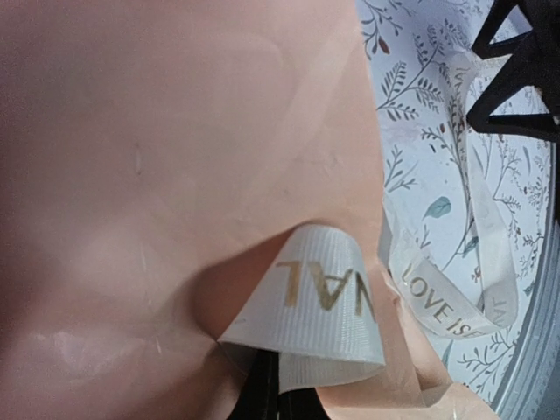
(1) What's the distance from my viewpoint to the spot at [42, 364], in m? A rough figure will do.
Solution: Looks like 0.07 metres.
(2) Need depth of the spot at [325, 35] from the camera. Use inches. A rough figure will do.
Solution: That's 5 inches.
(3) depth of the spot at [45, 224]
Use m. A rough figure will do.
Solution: Roughly 0.08 metres.
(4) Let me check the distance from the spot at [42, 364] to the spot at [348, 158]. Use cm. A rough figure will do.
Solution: About 15 centimetres apart.
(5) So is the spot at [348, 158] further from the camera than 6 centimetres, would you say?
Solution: Yes
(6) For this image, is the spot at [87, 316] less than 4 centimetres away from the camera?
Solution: No
